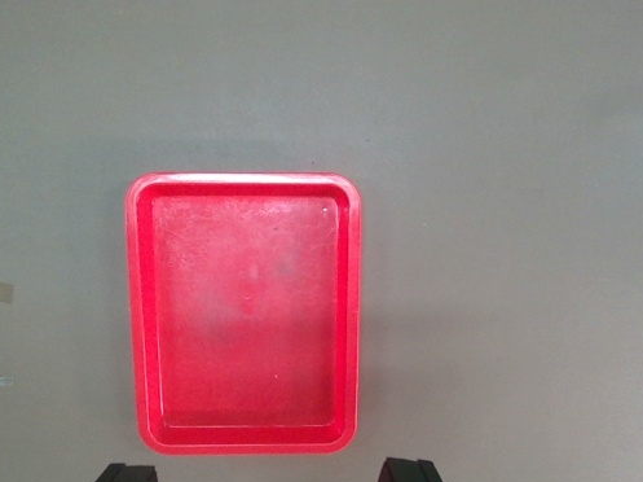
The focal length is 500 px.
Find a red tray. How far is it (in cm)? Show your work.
Pixel: (243, 262)
Edge pixels: (243, 174), (243, 452)
Apparent size = 452 - 174 = 278 px
Physical size ≈ 32.8 cm
Depth = focal length × physical size / apparent size = 500 × 32.8 / 278 = 59.0 cm
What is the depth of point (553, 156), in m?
0.584
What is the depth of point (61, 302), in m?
0.602
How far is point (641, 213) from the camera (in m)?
0.598
